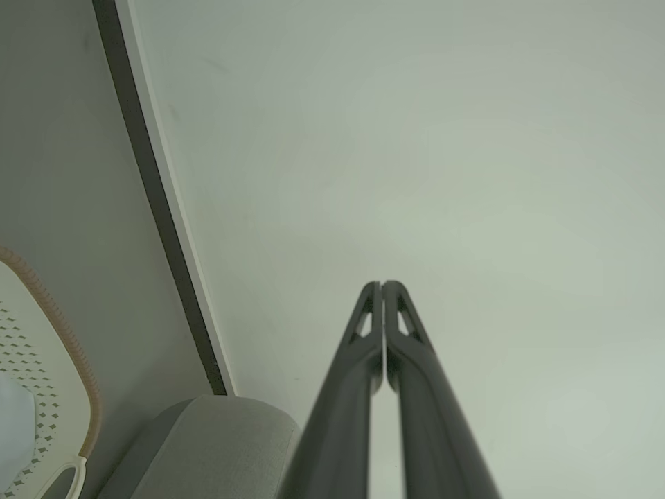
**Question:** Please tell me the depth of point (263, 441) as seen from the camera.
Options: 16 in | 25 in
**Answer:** 25 in

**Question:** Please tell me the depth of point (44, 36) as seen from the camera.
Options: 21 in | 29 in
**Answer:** 21 in

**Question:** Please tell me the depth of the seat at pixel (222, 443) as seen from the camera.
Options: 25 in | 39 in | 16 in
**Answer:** 25 in

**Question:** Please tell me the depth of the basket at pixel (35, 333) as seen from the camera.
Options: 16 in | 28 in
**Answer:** 16 in

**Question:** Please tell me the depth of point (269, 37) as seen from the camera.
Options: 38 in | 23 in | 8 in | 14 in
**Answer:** 23 in

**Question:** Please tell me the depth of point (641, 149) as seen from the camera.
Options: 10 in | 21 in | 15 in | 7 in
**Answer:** 21 in

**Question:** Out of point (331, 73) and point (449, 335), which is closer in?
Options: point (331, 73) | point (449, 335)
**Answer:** point (331, 73)

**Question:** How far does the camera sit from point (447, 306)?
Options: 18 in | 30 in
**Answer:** 30 in

